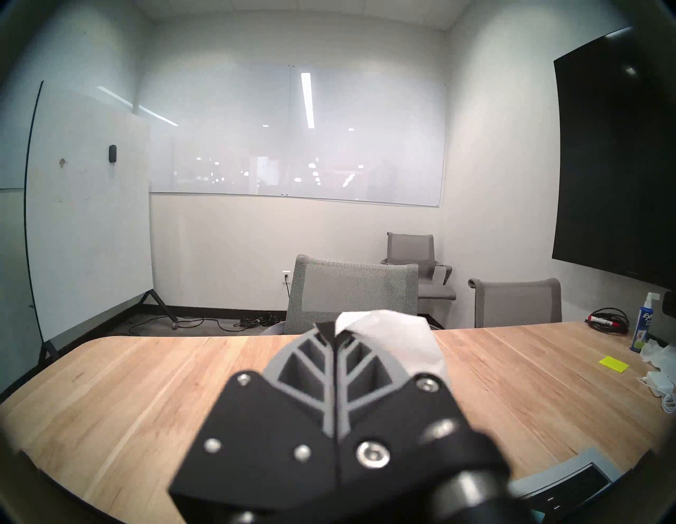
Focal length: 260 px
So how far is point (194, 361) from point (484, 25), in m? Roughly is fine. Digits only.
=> 2.6
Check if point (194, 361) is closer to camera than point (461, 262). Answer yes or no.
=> Yes.
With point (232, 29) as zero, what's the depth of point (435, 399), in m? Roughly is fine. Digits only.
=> -1.9
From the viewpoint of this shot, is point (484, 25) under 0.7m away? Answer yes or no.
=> No.
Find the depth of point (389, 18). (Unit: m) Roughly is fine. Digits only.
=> 2.1
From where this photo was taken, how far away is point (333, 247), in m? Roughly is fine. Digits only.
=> 2.4
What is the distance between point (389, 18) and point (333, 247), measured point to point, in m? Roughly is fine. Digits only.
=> 2.3
